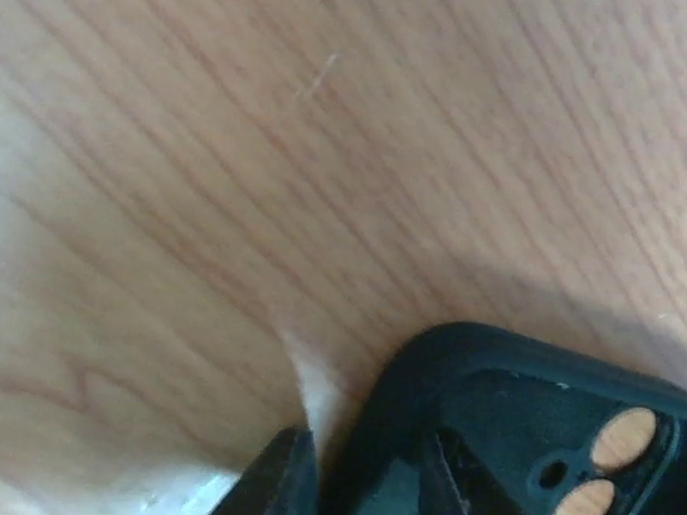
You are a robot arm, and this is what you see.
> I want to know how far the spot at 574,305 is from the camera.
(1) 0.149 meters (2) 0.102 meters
2
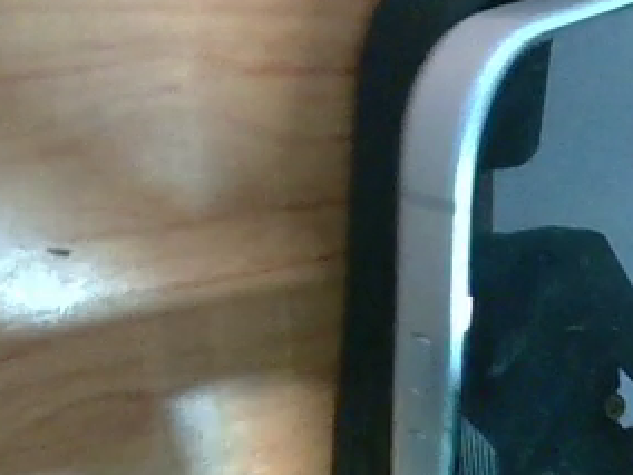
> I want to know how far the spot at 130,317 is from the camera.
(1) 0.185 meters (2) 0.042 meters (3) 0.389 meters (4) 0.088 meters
4
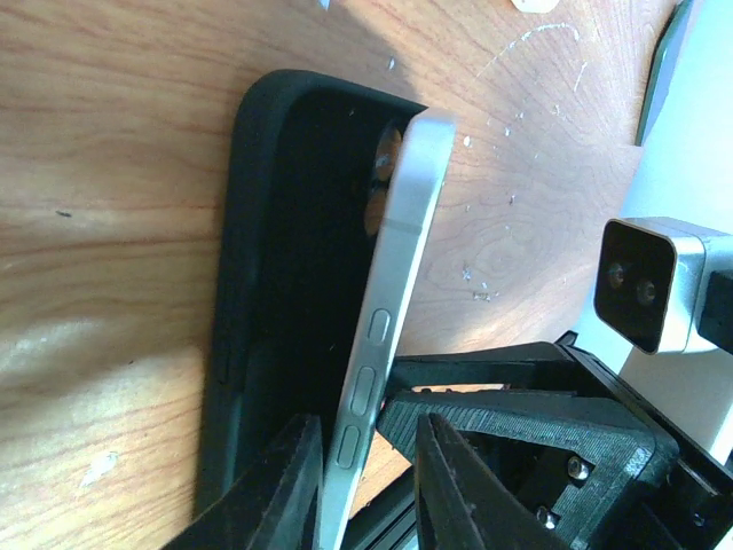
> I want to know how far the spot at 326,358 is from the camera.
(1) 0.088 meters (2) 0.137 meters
2
